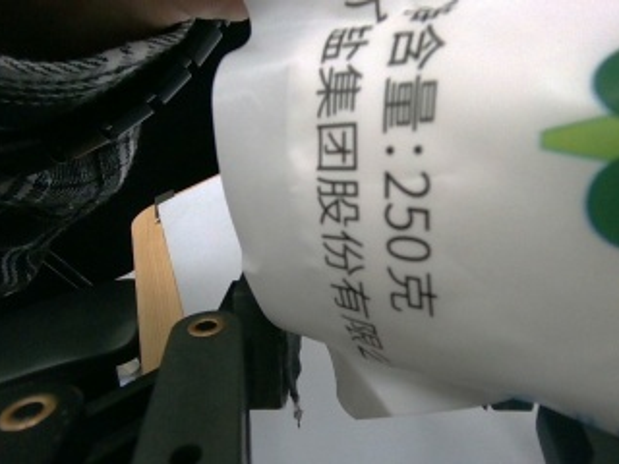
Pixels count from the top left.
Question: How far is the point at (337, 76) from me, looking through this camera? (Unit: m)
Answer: 0.056 m, roughly.

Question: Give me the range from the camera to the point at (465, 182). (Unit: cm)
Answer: About 4.8 cm from the camera.

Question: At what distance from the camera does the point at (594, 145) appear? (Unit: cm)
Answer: 3.9 cm or so.

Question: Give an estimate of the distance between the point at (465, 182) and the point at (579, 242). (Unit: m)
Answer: Close to 0.014 m.

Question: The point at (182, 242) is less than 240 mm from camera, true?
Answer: no

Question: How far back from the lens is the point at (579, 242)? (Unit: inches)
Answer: That's 1.7 in.

